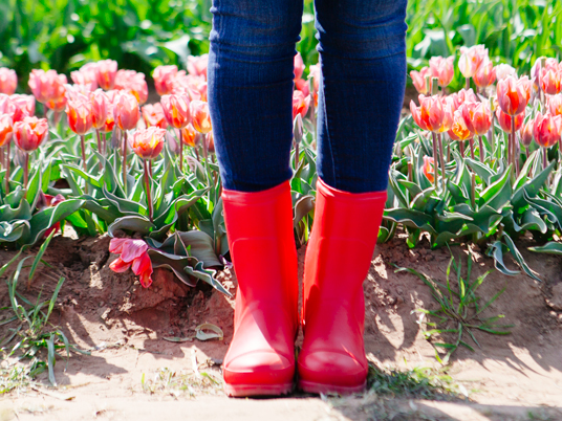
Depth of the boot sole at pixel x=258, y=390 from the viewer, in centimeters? 171.4cm
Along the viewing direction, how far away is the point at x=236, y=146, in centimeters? 176.8cm
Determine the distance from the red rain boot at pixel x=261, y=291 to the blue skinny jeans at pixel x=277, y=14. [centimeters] 40.7cm
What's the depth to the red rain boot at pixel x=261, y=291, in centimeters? 178.8cm
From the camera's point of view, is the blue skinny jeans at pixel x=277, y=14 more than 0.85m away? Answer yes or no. yes
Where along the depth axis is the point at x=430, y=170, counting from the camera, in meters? 2.129m
